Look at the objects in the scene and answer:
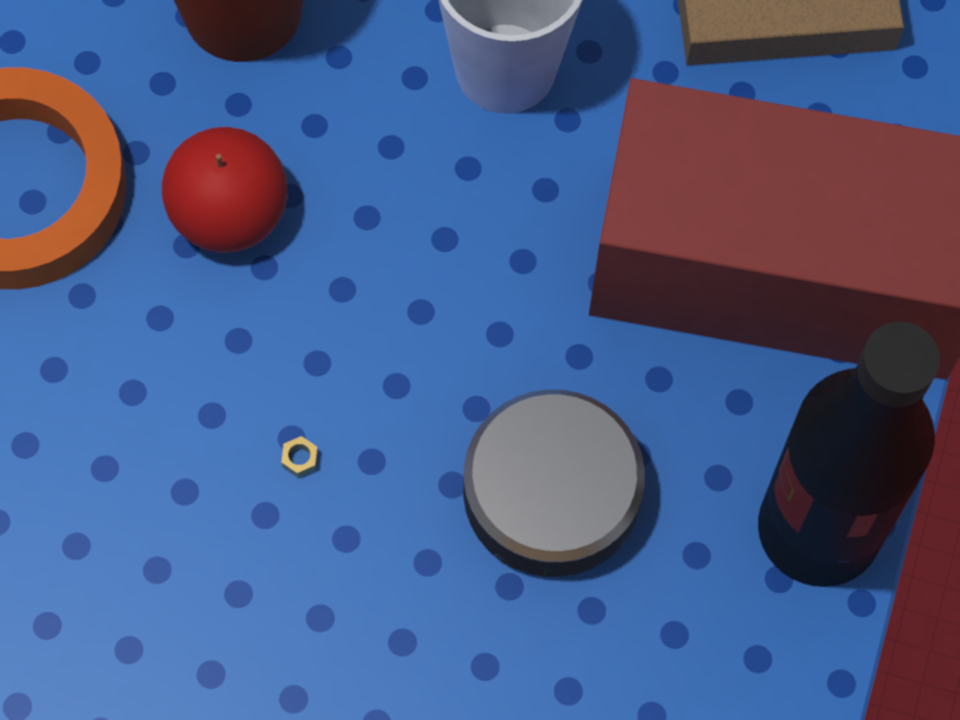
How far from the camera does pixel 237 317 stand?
127.0 cm

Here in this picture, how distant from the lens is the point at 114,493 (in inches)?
48.72

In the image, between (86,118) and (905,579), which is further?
(905,579)

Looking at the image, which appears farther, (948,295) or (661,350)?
(661,350)

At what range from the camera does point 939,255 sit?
118.8cm

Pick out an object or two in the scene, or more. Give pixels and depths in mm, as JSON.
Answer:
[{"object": "nut", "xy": [297, 446], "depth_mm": 1242}, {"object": "bottle", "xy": [852, 460], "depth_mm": 1080}]

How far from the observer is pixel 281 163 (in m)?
1.263

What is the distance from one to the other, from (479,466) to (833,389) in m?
0.197

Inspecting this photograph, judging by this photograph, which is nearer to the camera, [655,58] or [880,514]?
[880,514]

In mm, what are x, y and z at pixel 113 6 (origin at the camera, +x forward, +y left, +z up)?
(1329, 188, 182)

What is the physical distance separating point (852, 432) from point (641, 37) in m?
0.332

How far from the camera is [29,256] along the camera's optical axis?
4.113 feet

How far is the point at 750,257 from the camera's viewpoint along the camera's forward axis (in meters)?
1.186

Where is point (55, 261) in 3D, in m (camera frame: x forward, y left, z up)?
(1.256, 0.206, 0.048)

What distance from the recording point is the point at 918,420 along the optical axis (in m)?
1.074

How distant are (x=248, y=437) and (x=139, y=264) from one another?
10.6 centimetres

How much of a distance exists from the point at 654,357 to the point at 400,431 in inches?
5.12

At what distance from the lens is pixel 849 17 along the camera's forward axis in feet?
4.279
